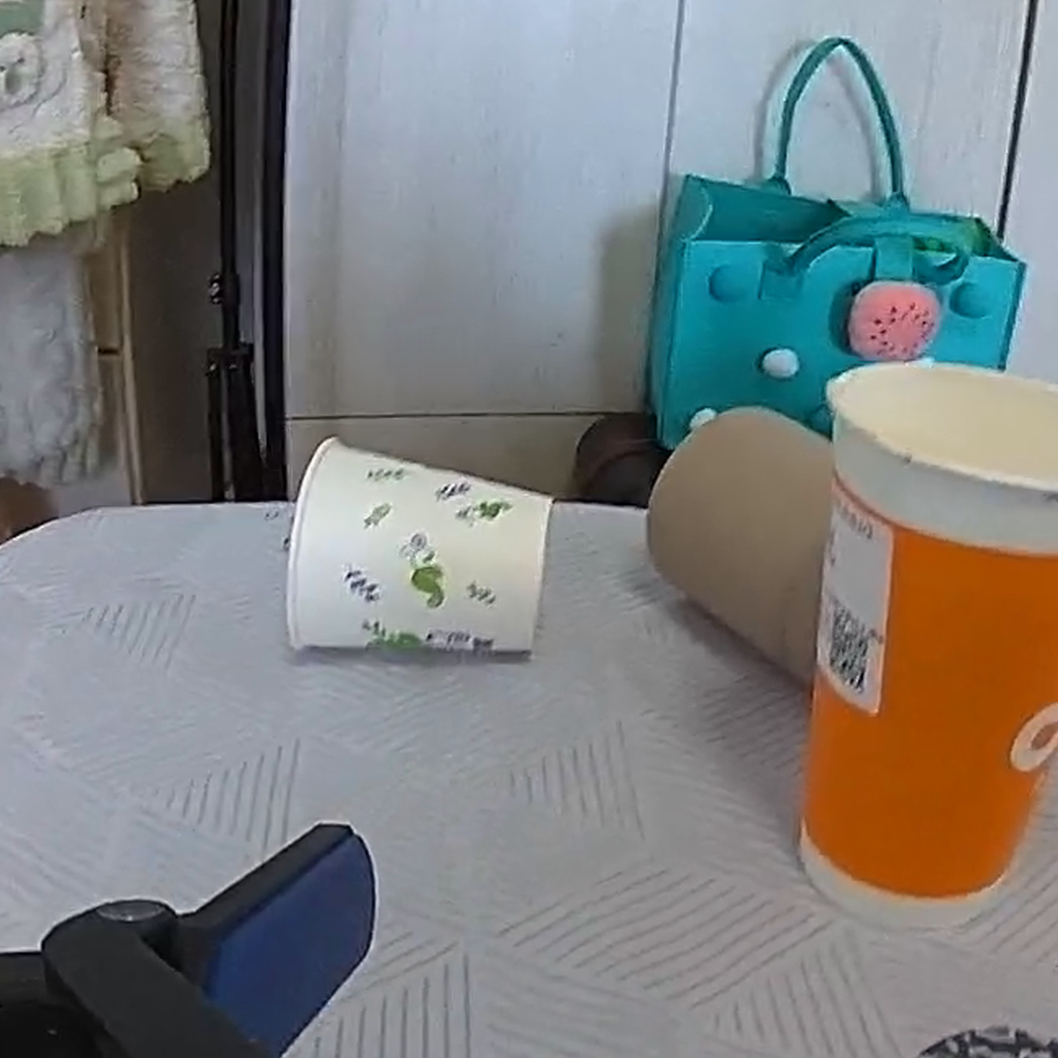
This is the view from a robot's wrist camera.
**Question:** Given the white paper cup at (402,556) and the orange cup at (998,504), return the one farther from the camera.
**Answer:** the white paper cup

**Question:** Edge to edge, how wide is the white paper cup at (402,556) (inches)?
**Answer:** ~3.2 in

